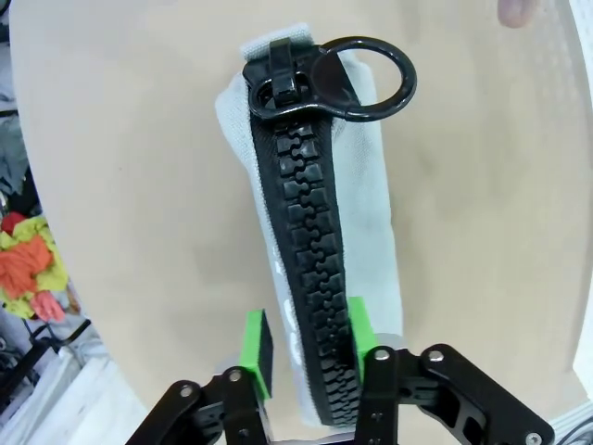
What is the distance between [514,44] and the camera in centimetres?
17.2

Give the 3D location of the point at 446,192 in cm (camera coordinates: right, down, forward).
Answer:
(10.2, -2.4, 20.4)

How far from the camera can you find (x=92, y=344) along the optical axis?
123.4cm

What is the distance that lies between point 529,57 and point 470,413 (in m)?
0.233

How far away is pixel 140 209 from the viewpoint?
196mm

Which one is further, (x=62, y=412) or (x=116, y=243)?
(x=62, y=412)

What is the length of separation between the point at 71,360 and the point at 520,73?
172.4 centimetres

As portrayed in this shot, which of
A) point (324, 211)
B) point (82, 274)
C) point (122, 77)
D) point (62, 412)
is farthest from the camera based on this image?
point (62, 412)

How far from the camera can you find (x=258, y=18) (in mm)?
167

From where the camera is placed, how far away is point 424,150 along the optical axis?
19.5 centimetres

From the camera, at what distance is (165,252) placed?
205mm

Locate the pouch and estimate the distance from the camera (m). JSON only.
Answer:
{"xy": [319, 232], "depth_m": 0.118}

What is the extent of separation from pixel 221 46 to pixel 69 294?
3.880 ft

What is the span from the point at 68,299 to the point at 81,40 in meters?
1.161

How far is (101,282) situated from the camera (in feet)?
0.680

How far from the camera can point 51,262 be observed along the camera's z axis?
3.124ft

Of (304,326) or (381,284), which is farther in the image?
(381,284)

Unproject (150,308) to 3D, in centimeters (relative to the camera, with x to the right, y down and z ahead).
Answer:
(-9.8, 5.5, 21.6)
